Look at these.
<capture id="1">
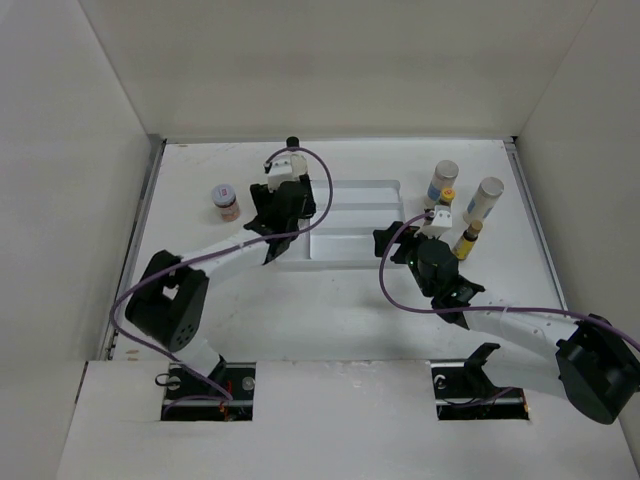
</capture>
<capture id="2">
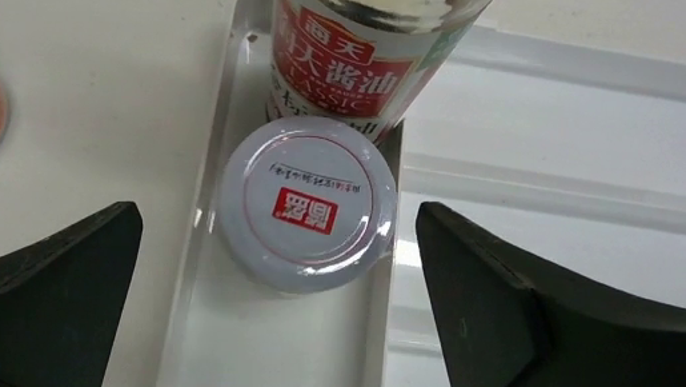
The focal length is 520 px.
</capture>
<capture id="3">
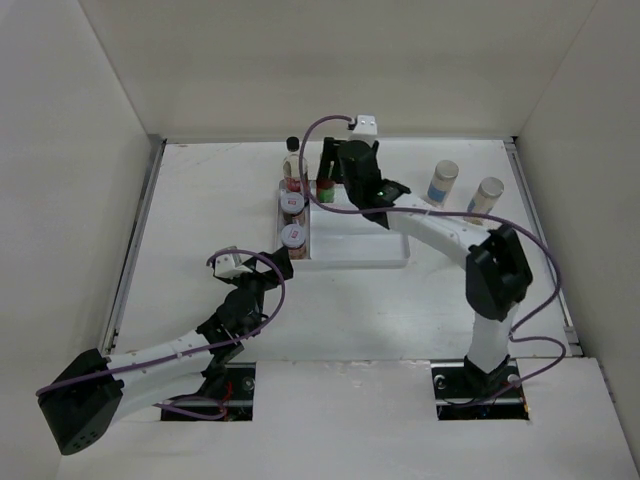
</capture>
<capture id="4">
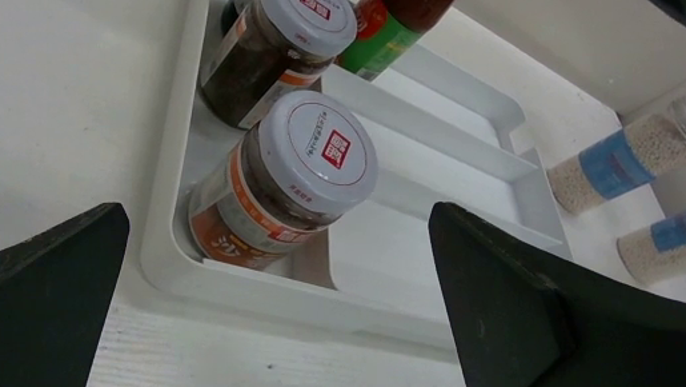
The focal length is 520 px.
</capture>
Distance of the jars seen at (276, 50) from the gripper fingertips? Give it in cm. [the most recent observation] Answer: approx. 16.2 cm
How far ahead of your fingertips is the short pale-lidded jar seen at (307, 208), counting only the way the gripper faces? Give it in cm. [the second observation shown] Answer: approx. 1.6 cm
